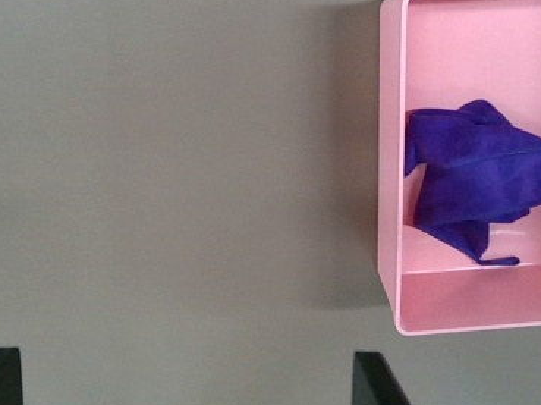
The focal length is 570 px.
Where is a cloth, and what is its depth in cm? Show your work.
Location: (493, 170)
Edges: (434, 235), (506, 121)
Span in pixels = √((506 - 434)² + (235 - 121)²) = 135 px
Physical span ≈ 13.8 cm
Distance from the camera = focal length · physical span / span in pixels = 570 · 13.8 / 135 = 58.3 cm
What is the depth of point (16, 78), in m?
0.568
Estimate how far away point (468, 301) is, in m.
0.588
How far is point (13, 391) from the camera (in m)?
0.144
